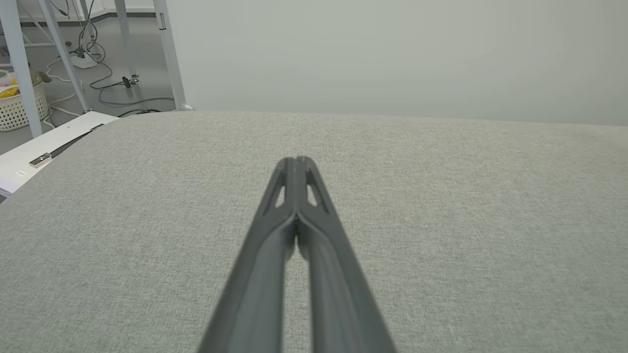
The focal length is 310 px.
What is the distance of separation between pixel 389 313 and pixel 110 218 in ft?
0.834

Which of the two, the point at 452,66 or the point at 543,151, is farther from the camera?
the point at 452,66

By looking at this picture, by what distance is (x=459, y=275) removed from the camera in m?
0.249

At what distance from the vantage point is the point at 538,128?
1.509 ft

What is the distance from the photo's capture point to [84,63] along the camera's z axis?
5.426 feet

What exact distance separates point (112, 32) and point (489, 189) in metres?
2.903

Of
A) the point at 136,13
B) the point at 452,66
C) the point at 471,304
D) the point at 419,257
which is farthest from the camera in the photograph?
the point at 136,13

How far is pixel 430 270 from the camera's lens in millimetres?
251

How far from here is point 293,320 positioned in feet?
0.707

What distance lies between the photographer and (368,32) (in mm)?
592

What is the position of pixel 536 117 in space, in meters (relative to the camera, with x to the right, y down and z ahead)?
(0.470, -0.125, 0.683)

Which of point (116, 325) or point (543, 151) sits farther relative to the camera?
point (543, 151)

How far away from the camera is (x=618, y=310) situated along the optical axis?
23.4 cm

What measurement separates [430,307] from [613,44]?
67.4 cm

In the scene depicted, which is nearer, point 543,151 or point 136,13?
point 543,151

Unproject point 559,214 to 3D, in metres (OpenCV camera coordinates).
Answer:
(0.223, 0.033, 0.302)

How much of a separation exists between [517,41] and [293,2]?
0.425 m

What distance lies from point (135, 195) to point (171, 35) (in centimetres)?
47.6

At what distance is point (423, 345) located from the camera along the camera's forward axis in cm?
21.1

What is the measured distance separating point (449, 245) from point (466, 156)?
14.5 centimetres

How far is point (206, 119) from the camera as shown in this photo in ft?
1.451

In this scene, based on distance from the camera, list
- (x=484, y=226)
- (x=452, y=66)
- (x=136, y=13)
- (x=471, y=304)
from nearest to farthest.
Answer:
(x=471, y=304) < (x=484, y=226) < (x=452, y=66) < (x=136, y=13)

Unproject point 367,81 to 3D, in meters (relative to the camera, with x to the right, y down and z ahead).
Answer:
(0.115, -0.204, 0.657)
